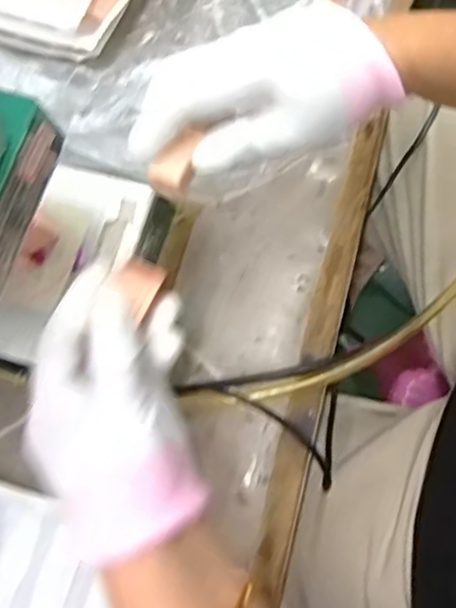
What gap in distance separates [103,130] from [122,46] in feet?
0.256

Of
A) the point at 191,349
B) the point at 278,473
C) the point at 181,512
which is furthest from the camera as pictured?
the point at 191,349

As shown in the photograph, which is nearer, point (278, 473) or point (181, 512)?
point (181, 512)

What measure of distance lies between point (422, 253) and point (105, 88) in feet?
0.973

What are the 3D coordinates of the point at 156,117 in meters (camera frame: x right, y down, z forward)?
(-0.036, -0.096, 0.304)

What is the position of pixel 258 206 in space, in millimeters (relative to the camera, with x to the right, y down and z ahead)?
(23, -72, 432)

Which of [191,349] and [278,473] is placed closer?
[278,473]

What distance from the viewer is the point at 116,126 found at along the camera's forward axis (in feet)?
1.384

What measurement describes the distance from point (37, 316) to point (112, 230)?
0.068 meters

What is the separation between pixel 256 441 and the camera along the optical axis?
41.9cm

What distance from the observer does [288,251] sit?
1.384ft

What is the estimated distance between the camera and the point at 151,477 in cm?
29.4

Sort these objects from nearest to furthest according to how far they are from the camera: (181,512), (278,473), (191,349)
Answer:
(181,512) < (278,473) < (191,349)

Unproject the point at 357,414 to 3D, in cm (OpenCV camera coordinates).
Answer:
(11.7, 9.2, 56.5)

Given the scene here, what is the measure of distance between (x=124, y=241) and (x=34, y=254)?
5.7 centimetres

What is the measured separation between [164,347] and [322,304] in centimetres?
10.8

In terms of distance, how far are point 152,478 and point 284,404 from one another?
108 mm

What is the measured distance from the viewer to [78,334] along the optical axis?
32.0 centimetres

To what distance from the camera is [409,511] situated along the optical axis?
46.5 centimetres

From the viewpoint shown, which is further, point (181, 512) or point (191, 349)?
point (191, 349)

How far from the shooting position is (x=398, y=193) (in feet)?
1.719

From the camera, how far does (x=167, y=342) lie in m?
0.335

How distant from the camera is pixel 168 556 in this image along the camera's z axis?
30.2cm
